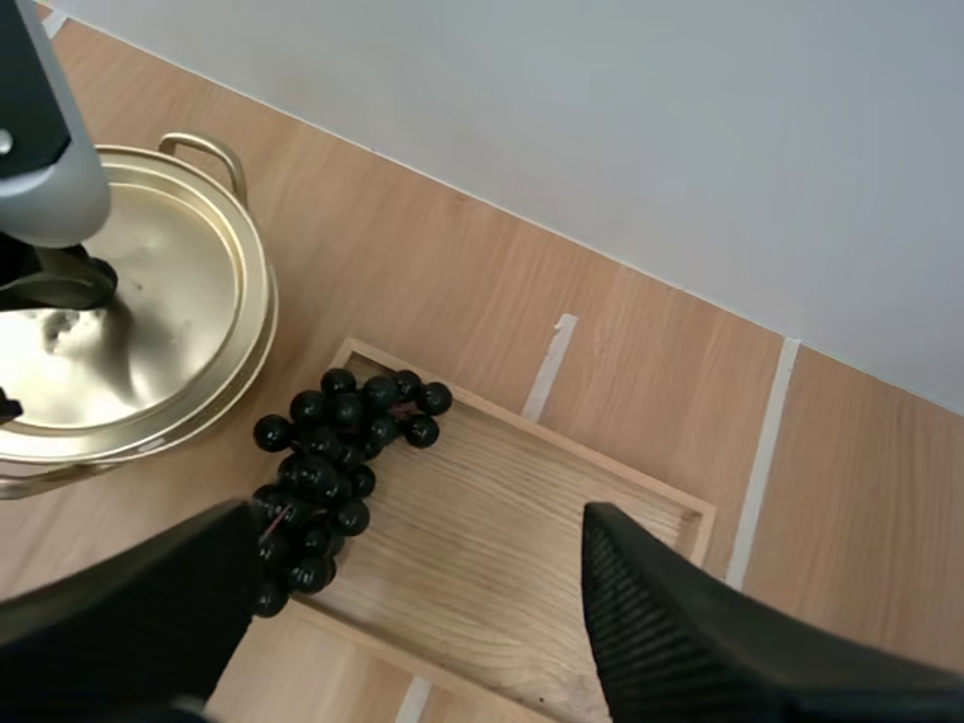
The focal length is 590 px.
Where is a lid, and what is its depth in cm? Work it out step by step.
Location: (109, 377)
Edges: (49, 461), (216, 182)
Span in the image = sqrt((216 - 49)**2 + (461 - 182)**2) = 325 px
Physical span ~ 17.2 cm
Depth = focal length * physical span / span in the image = 590 * 17.2 / 325 = 31.2 cm
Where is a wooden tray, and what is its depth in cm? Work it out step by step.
Location: (460, 579)
Edges: (458, 679), (570, 440)
Span in the image = sqrt((570 - 458)**2 + (679 - 440)**2) = 264 px
Physical span ~ 15.5 cm
Depth = focal length * physical span / span in the image = 590 * 15.5 / 264 = 34.6 cm
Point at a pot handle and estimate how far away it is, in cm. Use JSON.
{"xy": [199, 142], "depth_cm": 32.8}
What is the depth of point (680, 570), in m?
0.085
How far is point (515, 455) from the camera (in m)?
0.379
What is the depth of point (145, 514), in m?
0.347
